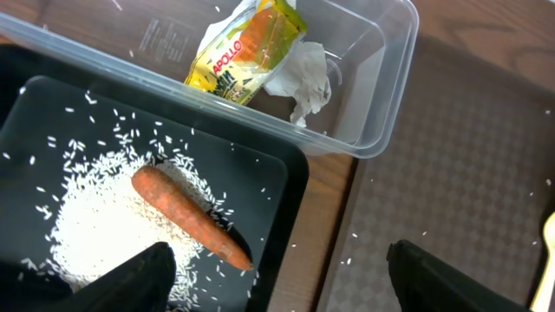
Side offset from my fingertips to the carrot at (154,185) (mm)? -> 100 left
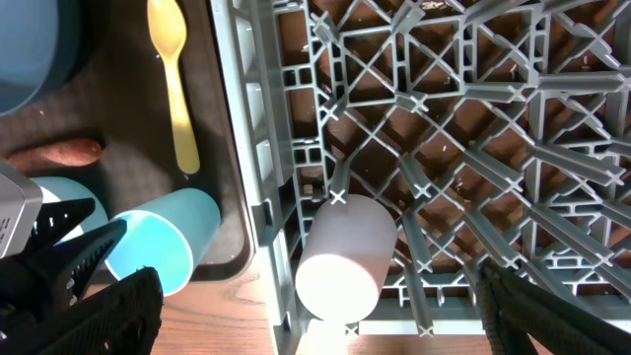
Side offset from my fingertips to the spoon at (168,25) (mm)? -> 125 left
